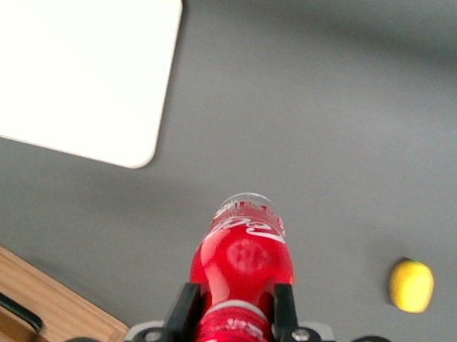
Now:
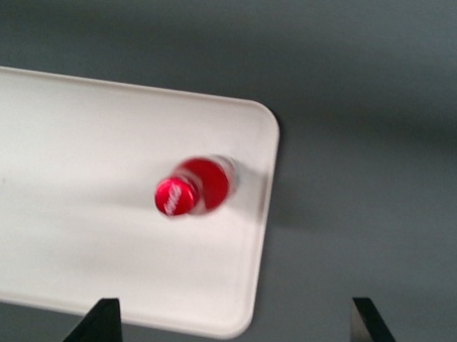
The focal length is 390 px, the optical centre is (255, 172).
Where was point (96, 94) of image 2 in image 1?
out of view
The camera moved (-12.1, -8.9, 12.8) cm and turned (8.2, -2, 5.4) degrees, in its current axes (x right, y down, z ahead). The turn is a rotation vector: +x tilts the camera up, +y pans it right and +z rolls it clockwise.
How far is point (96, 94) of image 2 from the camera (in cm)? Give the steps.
Same point in image 1: out of view, so can't triangulate
Depth by eye ≈ 43.3 cm
